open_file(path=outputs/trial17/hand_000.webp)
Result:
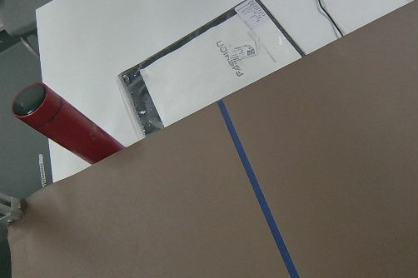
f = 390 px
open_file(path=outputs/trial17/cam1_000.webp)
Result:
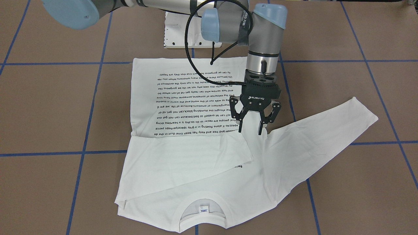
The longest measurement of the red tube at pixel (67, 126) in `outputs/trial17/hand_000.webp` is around 164 millimetres.
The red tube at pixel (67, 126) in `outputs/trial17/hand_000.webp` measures 59 millimetres across.
